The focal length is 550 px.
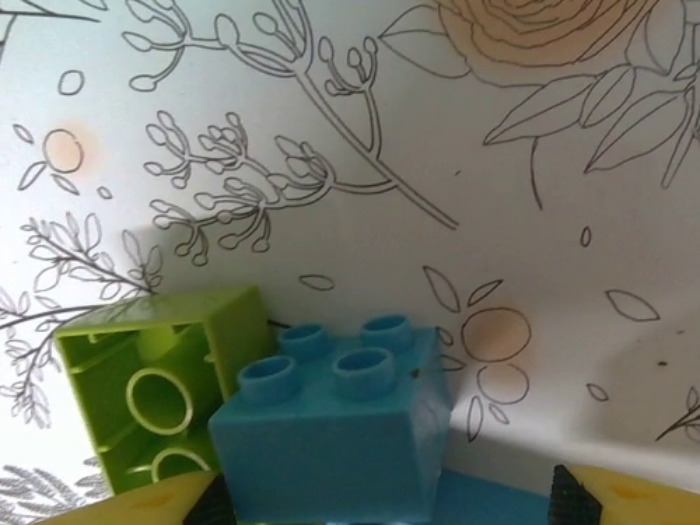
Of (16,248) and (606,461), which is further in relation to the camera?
(16,248)

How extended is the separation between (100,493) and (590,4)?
15.0 centimetres

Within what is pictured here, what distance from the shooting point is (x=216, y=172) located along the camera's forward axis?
0.108m

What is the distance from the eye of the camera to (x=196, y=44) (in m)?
0.102

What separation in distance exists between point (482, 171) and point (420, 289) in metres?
0.024

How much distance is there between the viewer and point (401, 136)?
3.79 inches

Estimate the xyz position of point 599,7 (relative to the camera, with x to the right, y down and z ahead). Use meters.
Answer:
(0.039, -0.039, 0.083)

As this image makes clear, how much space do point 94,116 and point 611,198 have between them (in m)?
0.098

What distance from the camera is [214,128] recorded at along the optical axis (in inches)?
4.15

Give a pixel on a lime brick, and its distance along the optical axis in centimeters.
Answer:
[157,384], 10.3 centimeters

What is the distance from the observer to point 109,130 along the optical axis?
111 mm

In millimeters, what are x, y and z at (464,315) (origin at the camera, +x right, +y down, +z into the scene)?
(21, 10, 101)

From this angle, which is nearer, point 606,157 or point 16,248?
point 606,157

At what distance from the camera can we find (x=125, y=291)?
0.120 metres

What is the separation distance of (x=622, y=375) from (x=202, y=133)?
9.0 cm

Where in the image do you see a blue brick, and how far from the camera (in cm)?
(333, 431), 7.9 cm

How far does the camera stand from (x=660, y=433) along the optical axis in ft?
0.316

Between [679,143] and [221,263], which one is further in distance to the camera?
[221,263]

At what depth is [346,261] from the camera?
0.105 metres
